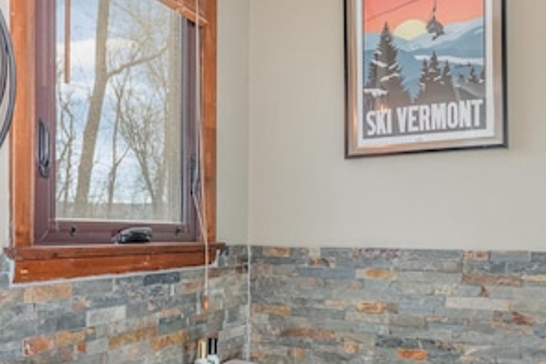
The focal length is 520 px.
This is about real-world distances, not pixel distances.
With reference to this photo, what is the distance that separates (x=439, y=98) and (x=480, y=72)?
0.51ft

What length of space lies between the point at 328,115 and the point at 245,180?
44cm

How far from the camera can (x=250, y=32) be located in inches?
93.6

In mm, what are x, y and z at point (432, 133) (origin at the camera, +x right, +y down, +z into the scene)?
(587, -169, 1983)

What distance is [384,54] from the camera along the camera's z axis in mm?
2093

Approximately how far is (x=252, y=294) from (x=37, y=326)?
1.10 metres

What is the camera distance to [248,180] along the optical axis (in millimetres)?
2288

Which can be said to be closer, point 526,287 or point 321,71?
point 526,287

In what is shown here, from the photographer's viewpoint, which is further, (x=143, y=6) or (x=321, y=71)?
(x=321, y=71)

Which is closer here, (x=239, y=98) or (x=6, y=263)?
(x=6, y=263)

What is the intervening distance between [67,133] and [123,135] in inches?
9.4

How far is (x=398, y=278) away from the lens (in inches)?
77.2

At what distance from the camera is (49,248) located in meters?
1.29

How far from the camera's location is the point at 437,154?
1978 mm

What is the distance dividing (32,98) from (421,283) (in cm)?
143

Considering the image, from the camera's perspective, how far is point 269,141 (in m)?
2.29

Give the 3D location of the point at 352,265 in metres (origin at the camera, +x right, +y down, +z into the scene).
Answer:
(0.31, 0.34, 2.04)

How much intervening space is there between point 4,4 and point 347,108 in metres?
1.28

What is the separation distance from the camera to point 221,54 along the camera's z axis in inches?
85.1

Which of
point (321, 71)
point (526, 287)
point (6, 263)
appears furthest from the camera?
point (321, 71)

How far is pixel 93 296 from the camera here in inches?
56.0

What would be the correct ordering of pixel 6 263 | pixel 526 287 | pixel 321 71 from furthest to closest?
pixel 321 71 → pixel 526 287 → pixel 6 263

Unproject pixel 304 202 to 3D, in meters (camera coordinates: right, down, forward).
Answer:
(0.13, 0.09, 2.18)
